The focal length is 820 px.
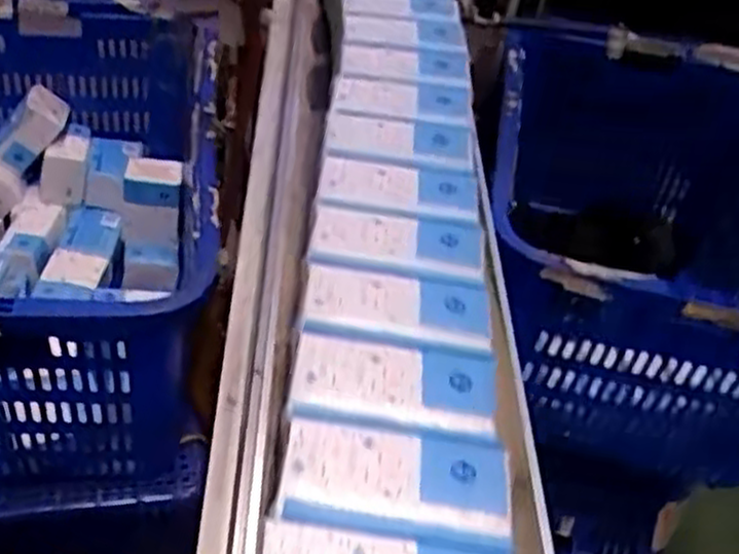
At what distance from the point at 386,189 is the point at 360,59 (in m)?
0.20

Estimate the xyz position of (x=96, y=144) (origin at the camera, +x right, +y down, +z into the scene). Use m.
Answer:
(-0.466, -0.226, 1.365)

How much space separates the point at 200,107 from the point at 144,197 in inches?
10.02

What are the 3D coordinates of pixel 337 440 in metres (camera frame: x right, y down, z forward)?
(-0.017, 0.087, 0.437)

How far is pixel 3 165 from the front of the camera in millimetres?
1306

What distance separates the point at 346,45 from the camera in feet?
2.59

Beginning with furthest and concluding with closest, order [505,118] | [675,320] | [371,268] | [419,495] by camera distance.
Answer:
[505,118], [675,320], [371,268], [419,495]

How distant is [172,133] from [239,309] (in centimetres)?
81.2

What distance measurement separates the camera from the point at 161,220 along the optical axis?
1.29 meters

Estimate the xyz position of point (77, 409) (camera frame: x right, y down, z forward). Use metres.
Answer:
(-0.344, 0.156, 0.936)

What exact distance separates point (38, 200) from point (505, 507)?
111.2 cm

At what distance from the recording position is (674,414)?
114.3 centimetres

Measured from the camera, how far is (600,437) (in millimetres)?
1204

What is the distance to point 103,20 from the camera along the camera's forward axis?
1.30m

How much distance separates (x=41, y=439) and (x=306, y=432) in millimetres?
651

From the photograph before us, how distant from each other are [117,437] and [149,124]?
570 millimetres

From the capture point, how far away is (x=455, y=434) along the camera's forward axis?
1.502ft

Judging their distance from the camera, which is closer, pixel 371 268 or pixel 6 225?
pixel 371 268

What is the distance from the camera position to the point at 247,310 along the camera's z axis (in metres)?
0.61

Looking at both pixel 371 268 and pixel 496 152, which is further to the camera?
pixel 496 152

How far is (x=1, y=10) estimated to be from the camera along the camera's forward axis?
1.25 m

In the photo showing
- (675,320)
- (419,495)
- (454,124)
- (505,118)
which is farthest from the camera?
(505,118)

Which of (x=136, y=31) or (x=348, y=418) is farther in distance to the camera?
(x=136, y=31)
